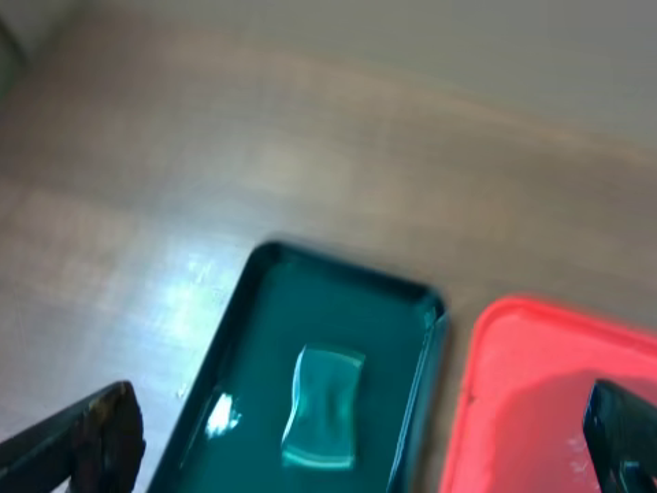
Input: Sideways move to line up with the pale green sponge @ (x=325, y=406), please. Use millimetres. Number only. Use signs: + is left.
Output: 34
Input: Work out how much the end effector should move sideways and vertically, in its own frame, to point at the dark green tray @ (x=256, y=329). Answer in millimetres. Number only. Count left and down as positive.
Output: (100, 178)
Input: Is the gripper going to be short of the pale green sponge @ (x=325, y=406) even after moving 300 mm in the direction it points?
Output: No
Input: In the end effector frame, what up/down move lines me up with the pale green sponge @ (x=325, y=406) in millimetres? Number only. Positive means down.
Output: 220
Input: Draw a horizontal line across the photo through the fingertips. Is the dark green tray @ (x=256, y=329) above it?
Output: Yes
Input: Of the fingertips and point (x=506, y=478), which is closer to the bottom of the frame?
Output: Point (x=506, y=478)
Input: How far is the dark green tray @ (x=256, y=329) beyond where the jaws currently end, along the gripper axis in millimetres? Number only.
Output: 266
